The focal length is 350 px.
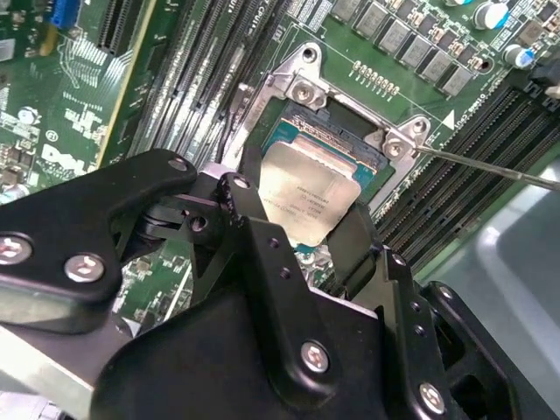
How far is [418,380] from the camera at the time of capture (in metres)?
0.07

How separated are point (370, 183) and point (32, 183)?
16.6 cm

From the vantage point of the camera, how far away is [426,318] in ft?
0.31

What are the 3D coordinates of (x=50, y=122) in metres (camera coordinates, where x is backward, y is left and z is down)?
(-0.153, 0.102, -0.038)

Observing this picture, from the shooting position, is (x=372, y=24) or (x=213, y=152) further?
(x=213, y=152)

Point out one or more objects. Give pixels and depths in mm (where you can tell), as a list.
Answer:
- thin lever wire (490,167)
- cpu (306,197): 149 mm
- dark socket (347,128): 149 mm

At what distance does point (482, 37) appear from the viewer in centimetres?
13.1

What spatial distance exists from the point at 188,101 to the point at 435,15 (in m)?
0.10

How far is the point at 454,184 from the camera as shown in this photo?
160 mm

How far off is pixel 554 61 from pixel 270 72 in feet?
0.34

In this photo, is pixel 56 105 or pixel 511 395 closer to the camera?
pixel 511 395

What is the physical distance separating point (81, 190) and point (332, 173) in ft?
0.31

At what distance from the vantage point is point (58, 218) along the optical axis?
6.9 centimetres

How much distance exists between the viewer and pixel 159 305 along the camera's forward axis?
0.700 ft

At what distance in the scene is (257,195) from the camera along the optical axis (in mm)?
115

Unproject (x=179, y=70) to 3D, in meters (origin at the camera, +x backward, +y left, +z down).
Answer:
(-0.139, 0.040, -0.055)

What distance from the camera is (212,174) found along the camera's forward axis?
0.13 m

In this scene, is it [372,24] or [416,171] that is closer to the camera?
[372,24]
